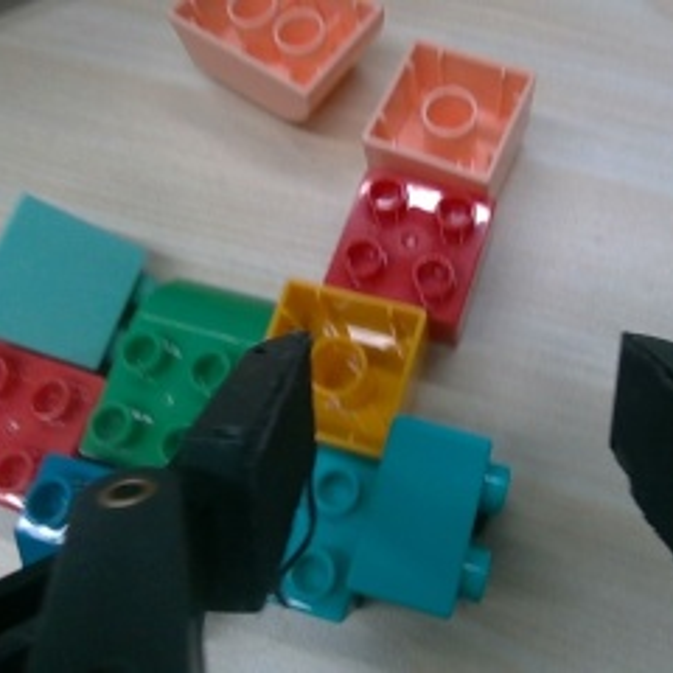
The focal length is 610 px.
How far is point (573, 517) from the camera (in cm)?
13.6
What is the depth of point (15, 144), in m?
0.178
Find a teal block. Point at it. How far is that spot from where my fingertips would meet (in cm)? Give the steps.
Where the fingertips would meet: at (459, 371), depth ≈ 11.2 cm
Teal block: at (51, 295), depth ≈ 13.6 cm
Ahead = object depth - fingertip depth = 13.6 - 11.2 = 2.4 cm
Right of the fingertips ≈ -8.9 cm
Down from the fingertips ≈ -1.6 cm
Distance = √(ahead² + right² + down²) = √(2.4² + (-8.9)² + (-1.6)²) = 9.4 cm
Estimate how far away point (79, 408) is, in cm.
13.2
